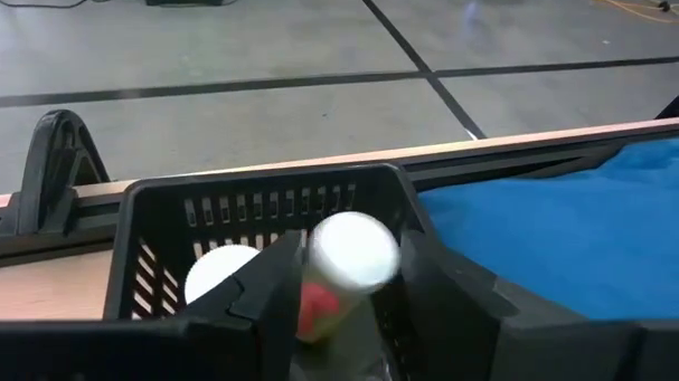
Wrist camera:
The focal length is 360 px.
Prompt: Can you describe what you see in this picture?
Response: My gripper is holding a white-topped container with a red patch over a black slotted basket, with a blue sheet to the right and a grey floor beyond.

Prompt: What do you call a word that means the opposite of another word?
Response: An antonym

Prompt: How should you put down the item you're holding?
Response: Lower it gently, then release

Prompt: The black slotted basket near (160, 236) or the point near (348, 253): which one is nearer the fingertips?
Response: The point near (348, 253)

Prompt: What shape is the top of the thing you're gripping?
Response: Round

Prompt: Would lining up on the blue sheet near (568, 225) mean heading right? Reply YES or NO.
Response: YES

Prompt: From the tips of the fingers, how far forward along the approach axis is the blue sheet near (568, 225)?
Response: 28 mm

